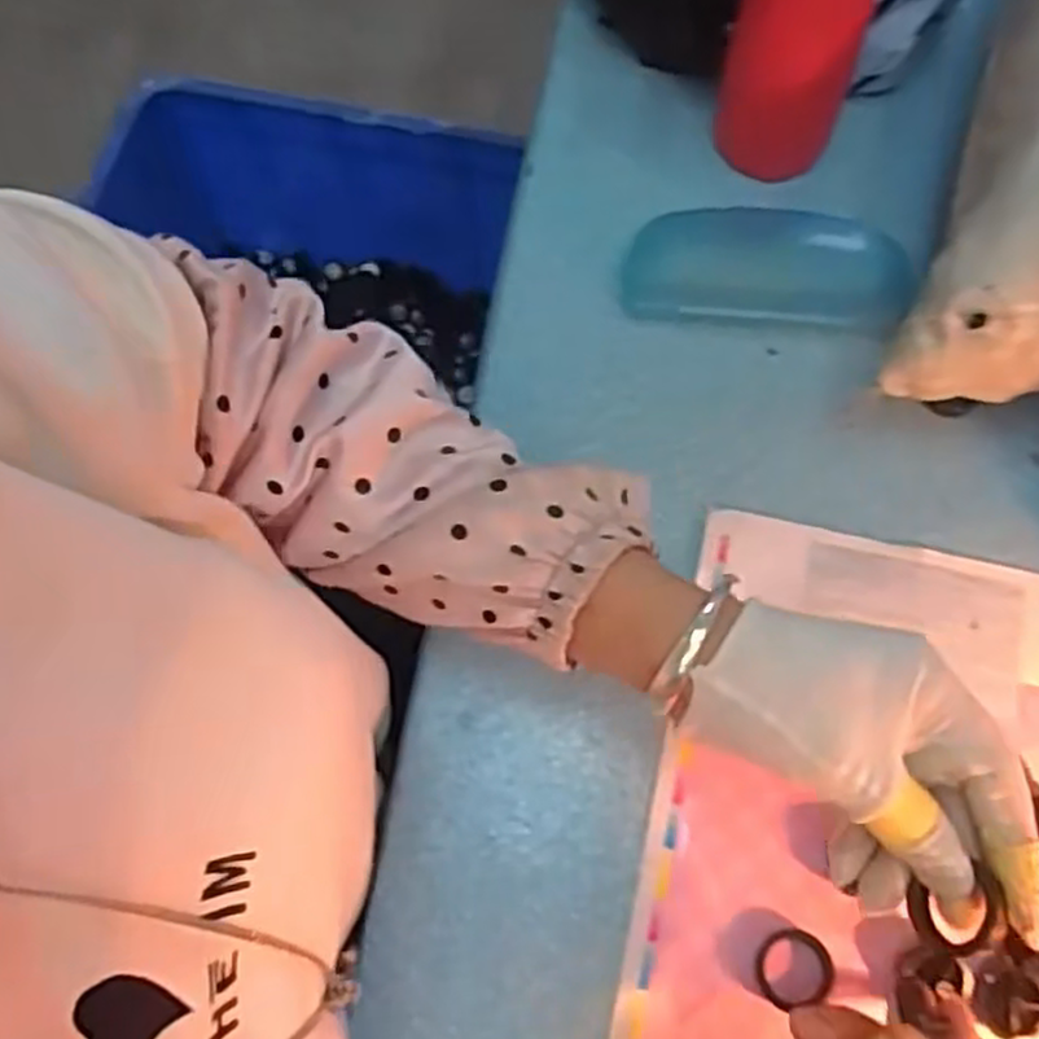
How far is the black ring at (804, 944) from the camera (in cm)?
39.5
